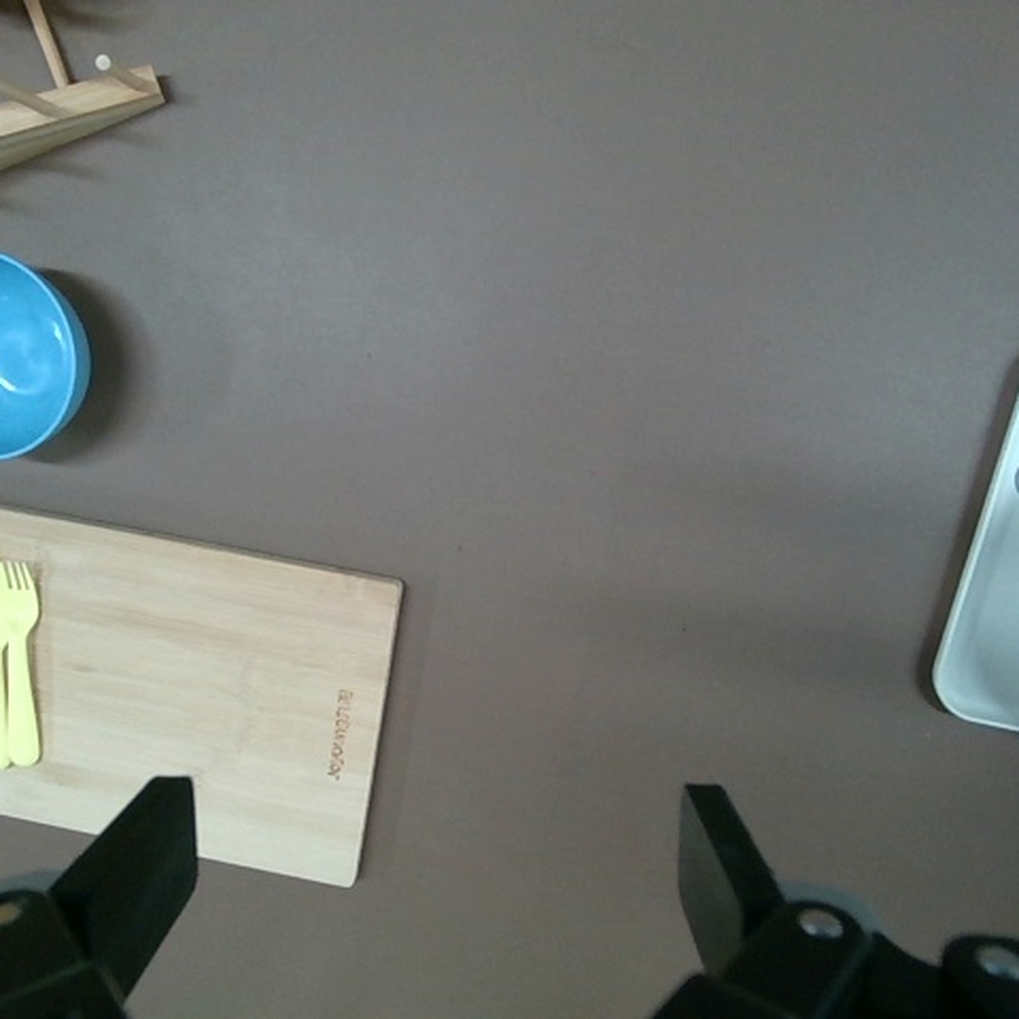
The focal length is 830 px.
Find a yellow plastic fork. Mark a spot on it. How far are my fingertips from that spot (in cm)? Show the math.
Where the fingertips would meet: pixel (438, 829), depth ≈ 16.4 cm
Yellow plastic fork: pixel (24, 606), depth ≈ 59.1 cm
Forward = object depth − fingertip depth = 59.1 − 16.4 = 42.7 cm
Right of the fingertips ≈ -32.7 cm
Down from the fingertips ≈ 0.1 cm
Total distance = √(forward² + right² + down²) = √(42.7² + (-32.7)² + 0.1²) = 53.8 cm
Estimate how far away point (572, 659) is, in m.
0.588
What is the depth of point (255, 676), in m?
0.591
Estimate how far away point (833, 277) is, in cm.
53.5
